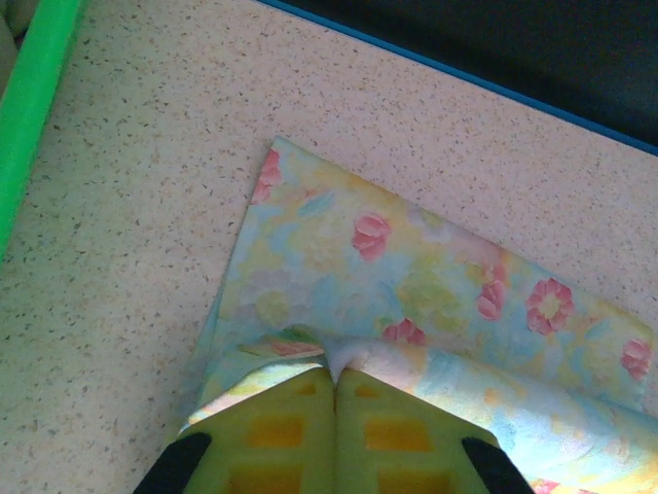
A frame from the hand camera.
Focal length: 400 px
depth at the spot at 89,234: 244 mm
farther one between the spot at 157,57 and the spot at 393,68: The spot at 393,68
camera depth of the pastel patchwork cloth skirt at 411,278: 302 mm
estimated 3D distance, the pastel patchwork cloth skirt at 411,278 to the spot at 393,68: 182 mm
